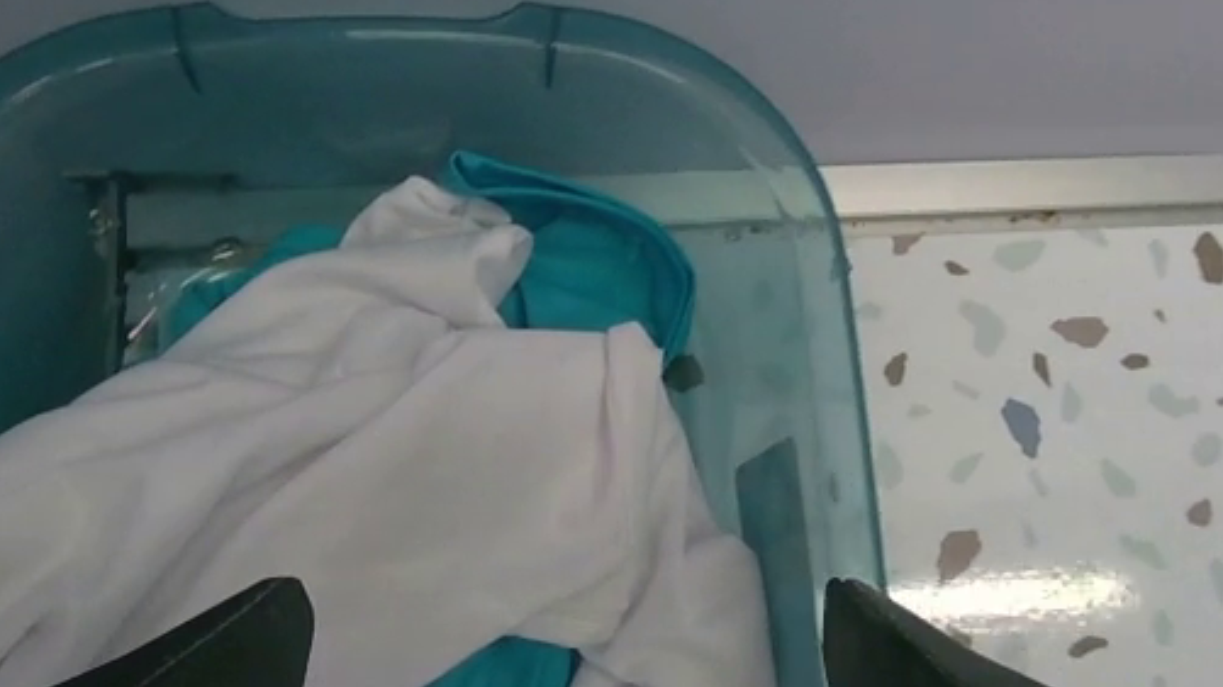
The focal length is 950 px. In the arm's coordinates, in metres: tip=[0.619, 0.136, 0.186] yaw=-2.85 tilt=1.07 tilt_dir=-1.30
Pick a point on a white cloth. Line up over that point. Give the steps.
White cloth: at (466, 481)
Spot straight below the gripper: (560, 625)
Offset right in the picture ≈ -0.025 m
Offset up in the picture ≈ 0.038 m
Picture right, in the arm's axes = (cos(yaw), sin(yaw)) = (cos(-2.85), sin(-2.85)) = (-0.958, -0.287)
Picture up, in the arm's axes = (-sin(yaw), cos(yaw)) = (0.287, -0.958)
Move = offset right × picture right + offset up × picture up = -0.025 × (-0.958, -0.287) + 0.038 × (0.287, -0.958) = (0.035, -0.029) m
Goal = tip + move = (0.619, 0.136) + (0.035, -0.029) = (0.654, 0.107) m
Distance to move = √(0.035² + (-0.029)²) = 0.045 m
Lined up to begin with (within 0.02 m)? 0.045 ≥ 0.02, so no
